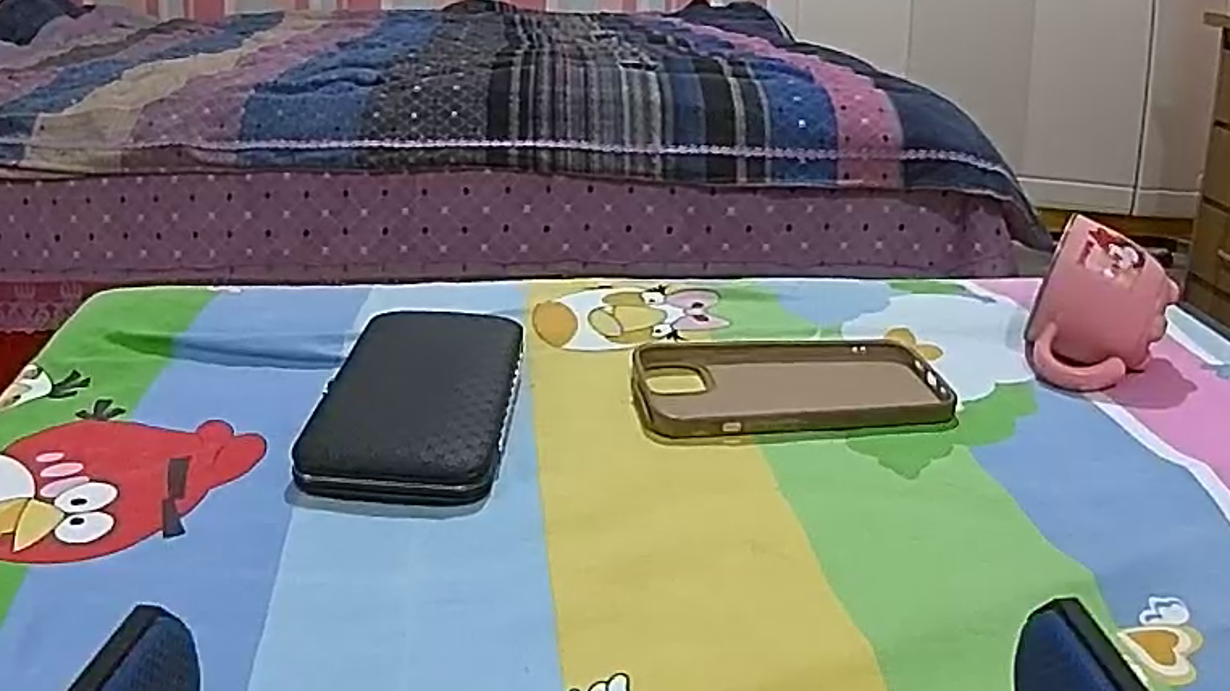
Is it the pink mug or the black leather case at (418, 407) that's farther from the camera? the pink mug
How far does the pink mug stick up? about 0.07 m
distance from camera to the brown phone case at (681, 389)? about 0.47 m
